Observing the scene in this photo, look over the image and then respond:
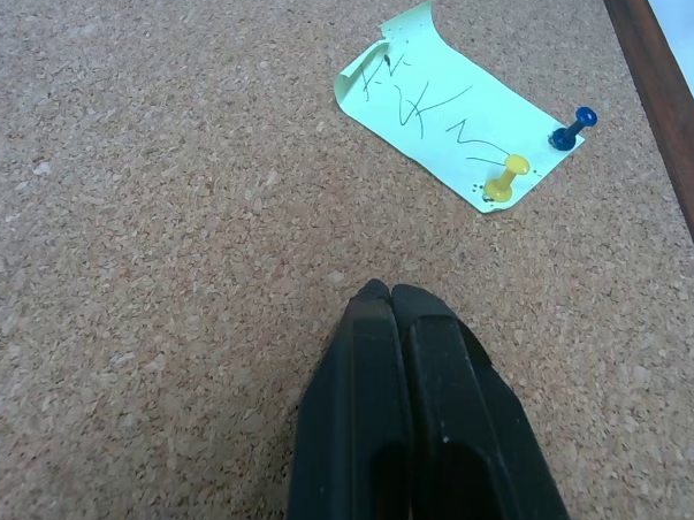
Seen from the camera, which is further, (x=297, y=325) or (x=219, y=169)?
(x=219, y=169)

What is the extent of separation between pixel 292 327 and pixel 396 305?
0.084ft

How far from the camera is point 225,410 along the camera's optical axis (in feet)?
0.299

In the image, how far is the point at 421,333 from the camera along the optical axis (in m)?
0.074

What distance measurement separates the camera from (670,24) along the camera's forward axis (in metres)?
0.186

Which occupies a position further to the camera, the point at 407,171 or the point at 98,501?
the point at 407,171

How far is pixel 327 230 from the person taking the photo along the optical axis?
0.384ft

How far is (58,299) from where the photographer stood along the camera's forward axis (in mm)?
101

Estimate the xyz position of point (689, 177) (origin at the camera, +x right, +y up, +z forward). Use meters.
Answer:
(0.105, 0.025, 0.136)

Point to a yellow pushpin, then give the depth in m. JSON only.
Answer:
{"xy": [504, 180], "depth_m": 0.124}

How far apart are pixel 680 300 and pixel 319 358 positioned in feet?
0.305

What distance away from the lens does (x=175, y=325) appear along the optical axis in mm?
100

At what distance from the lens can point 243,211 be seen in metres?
0.118

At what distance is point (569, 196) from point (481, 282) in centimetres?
4.4

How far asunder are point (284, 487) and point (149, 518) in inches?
0.95

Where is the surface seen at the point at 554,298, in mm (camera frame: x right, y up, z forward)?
(51, -10, 111)

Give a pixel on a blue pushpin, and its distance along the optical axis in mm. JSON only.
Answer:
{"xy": [574, 124], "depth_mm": 134}

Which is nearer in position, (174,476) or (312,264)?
(174,476)

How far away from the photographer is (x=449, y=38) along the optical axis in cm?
17.1
